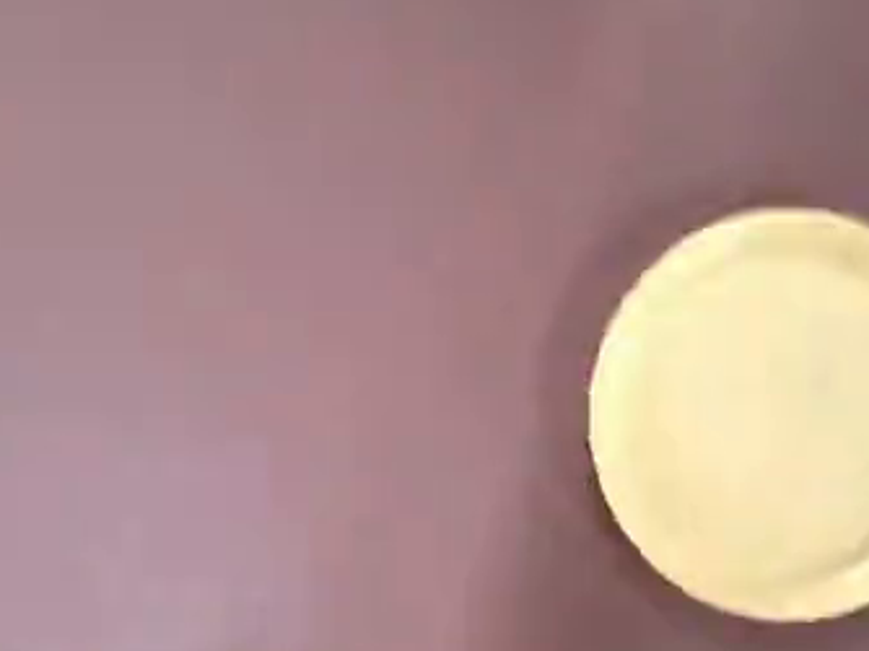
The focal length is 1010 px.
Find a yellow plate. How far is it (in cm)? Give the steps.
Position in the image: (789, 382)
Opposite edges: (791, 211), (791, 618)
Size in pixels = 618 - 211 = 407 px
Real size ≈ 18.7 cm
Distance = focal length * real size / size in pixels = 1010 * 18.7 / 407 = 46.4 cm
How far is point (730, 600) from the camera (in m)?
0.465
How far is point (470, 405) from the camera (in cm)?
46.7
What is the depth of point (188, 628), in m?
0.459
